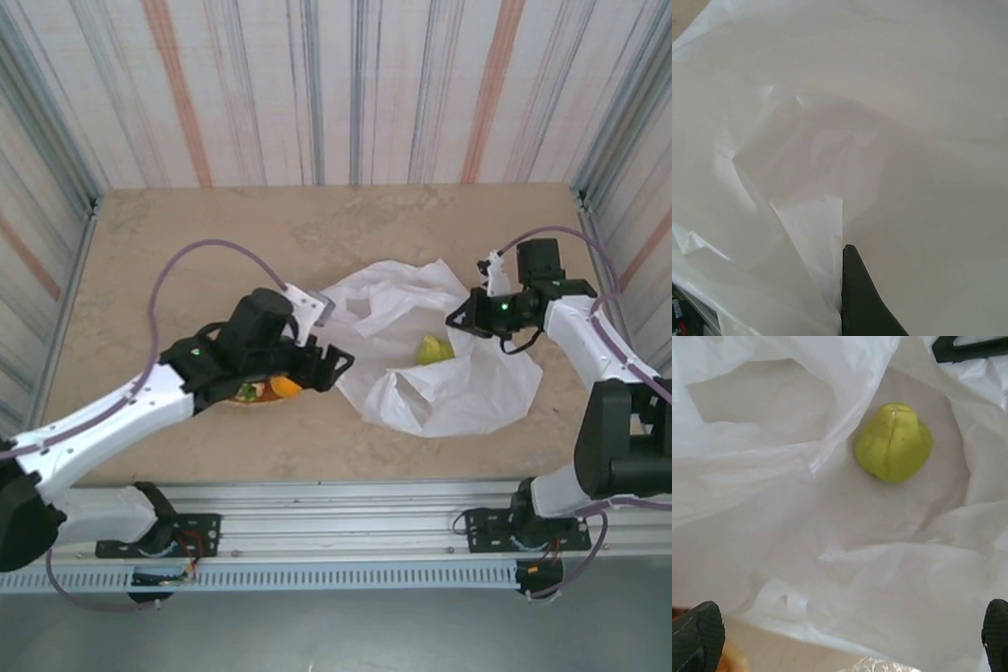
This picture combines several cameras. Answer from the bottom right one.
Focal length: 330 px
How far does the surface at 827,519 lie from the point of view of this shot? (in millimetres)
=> 302 mm
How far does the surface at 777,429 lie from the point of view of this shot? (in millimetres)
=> 327 mm
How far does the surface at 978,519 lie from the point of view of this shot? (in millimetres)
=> 345 mm
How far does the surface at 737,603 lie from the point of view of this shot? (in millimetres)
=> 192 mm
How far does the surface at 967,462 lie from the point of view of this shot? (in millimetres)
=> 378 mm
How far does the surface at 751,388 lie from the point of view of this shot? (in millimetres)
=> 338 mm
